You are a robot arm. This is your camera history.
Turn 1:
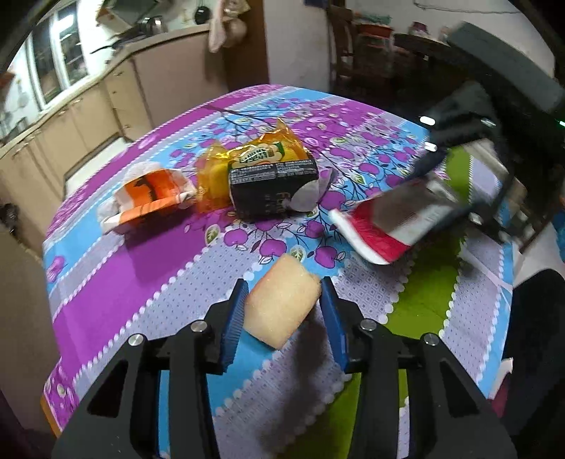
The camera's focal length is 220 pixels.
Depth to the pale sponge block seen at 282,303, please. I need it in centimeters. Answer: 10.4 centimeters
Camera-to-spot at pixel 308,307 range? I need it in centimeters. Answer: 10.6 centimeters
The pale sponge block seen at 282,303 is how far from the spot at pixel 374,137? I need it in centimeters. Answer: 26.5 centimeters
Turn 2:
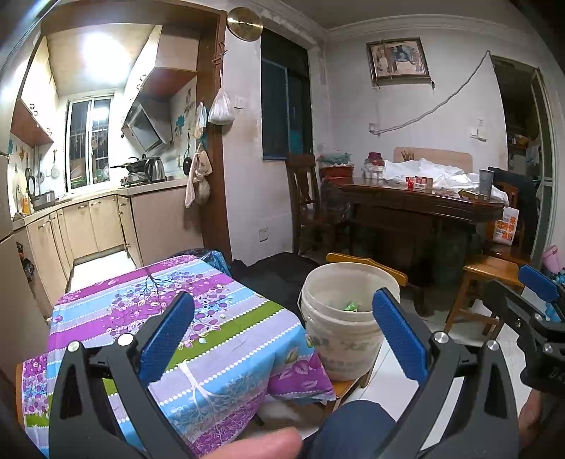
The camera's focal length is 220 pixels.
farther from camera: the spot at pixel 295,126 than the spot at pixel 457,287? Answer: Yes
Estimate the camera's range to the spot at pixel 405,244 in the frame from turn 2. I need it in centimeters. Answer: 121.3 centimeters
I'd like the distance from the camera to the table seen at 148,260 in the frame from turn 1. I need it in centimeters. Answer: 15.8 centimeters
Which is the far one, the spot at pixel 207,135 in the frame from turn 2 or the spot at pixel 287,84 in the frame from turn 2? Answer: The spot at pixel 287,84 in the frame from turn 2
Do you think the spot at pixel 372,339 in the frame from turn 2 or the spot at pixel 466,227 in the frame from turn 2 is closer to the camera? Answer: The spot at pixel 372,339 in the frame from turn 2
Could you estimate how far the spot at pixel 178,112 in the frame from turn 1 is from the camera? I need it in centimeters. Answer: 93.1 centimeters
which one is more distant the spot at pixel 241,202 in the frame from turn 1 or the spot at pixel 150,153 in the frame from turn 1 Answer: The spot at pixel 150,153 in the frame from turn 1
